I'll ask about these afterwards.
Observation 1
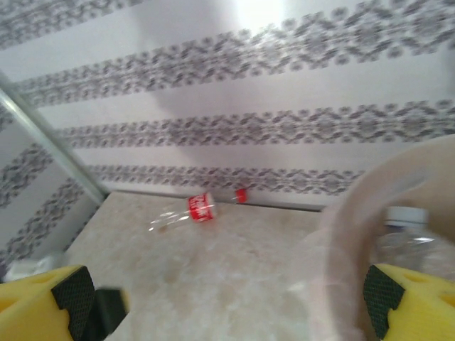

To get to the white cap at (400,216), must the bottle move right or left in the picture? Right.
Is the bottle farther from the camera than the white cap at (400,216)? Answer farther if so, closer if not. Farther.
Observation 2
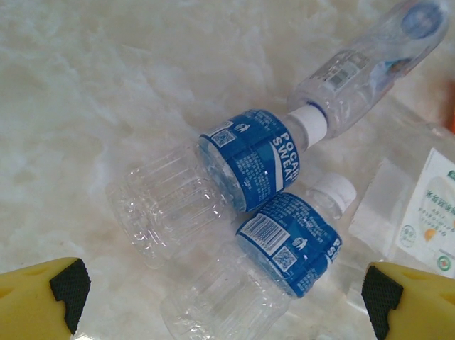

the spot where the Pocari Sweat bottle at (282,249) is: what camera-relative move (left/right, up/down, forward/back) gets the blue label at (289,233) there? Left by 0.5 cm; down by 0.9 cm; back by 0.4 cm.
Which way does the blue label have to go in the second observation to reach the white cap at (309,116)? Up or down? Up.
